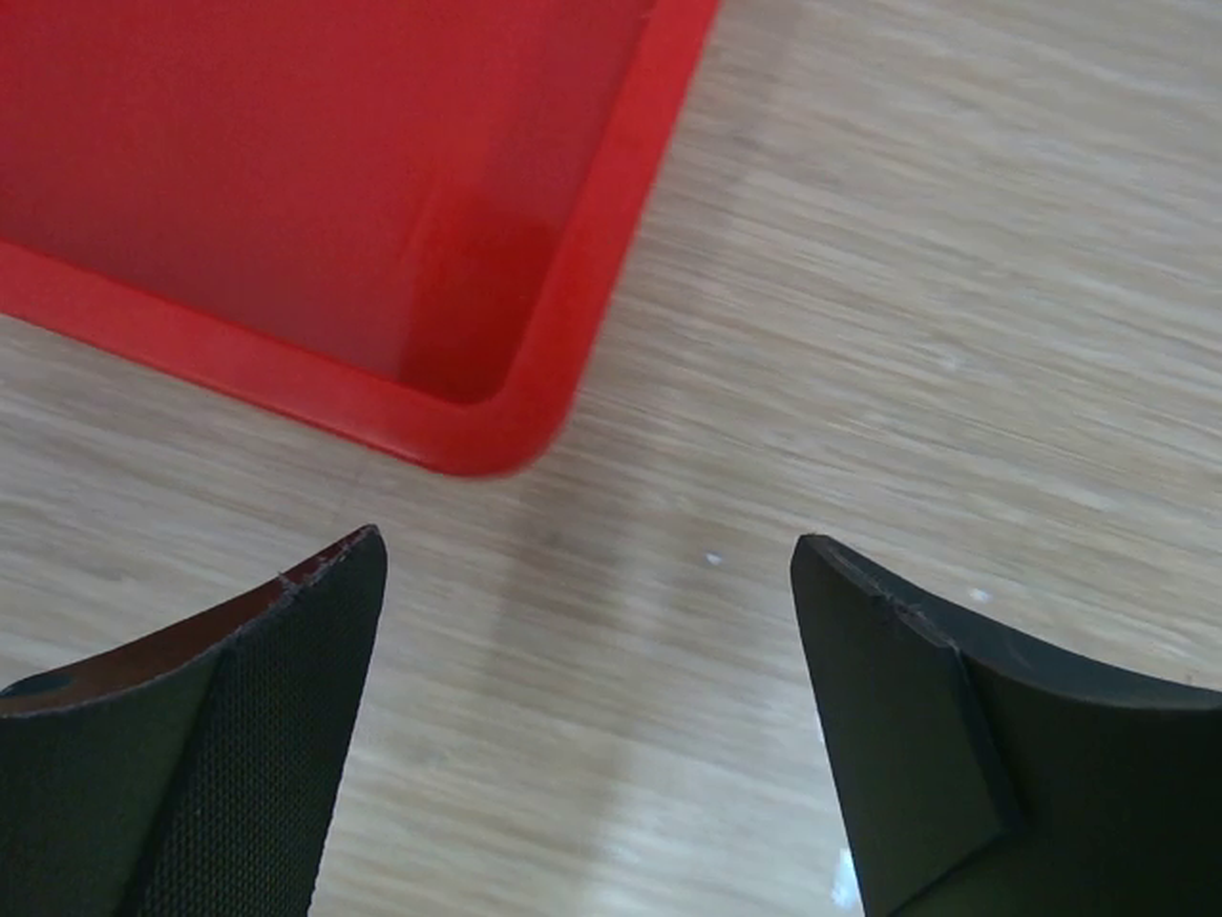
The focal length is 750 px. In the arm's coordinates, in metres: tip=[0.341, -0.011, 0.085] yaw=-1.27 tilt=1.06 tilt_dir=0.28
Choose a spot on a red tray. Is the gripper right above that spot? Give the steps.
Red tray: pixel (350, 214)
Going straight down, the gripper lands at: (585, 568)
Error right in the image ≈ -0.073 m
Error up in the image ≈ 0.106 m
Image right, in the arm's axes = (cos(yaw), sin(yaw)) = (cos(-1.27), sin(-1.27)) = (0.296, -0.955)
Image up, in the arm's axes = (-sin(yaw), cos(yaw)) = (0.955, 0.296)
Move = error right · image right + error up · image up = -0.073 · (0.296, -0.955) + 0.106 · (0.955, 0.296) = (0.080, 0.101) m
New position = tip + move = (0.341, -0.011) + (0.080, 0.101) = (0.421, 0.090) m
Distance to move = √(0.080² + 0.101²) = 0.129 m
Lined up (within 0.02 m)? 0.129 ≥ 0.02, so no
